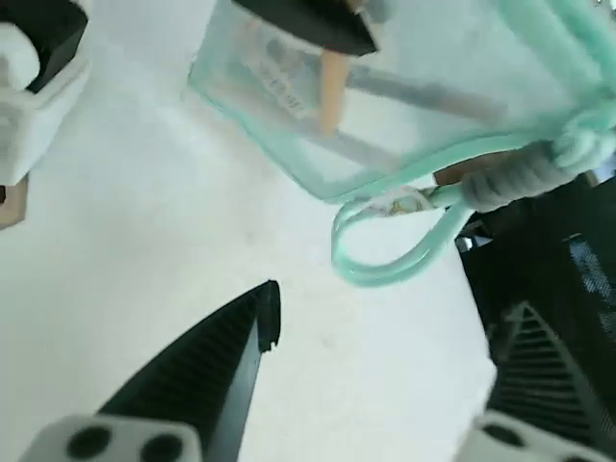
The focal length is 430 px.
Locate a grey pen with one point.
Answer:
(423, 92)

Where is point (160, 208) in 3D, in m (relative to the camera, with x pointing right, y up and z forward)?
(-0.114, 0.017, 0.317)

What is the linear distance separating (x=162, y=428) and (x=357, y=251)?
37.3cm

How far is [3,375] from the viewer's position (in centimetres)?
22.6

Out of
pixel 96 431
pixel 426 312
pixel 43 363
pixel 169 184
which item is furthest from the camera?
pixel 426 312

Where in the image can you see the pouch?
[452,58]

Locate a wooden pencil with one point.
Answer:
(329, 83)

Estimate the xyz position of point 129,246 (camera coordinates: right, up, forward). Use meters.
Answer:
(-0.126, -0.011, 0.292)

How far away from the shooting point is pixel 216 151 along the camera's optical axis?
0.370 metres

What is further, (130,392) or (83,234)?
(83,234)

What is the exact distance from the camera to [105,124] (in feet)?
1.024

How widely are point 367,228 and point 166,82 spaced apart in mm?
239

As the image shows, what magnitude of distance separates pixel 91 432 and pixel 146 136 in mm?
296

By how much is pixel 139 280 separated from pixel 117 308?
23mm

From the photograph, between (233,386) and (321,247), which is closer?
(233,386)

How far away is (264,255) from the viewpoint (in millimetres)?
361

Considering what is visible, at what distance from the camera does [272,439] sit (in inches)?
12.14

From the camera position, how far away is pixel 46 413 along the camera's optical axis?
0.760 ft

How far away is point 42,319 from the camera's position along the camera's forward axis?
247 mm

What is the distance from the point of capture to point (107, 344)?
0.263 metres
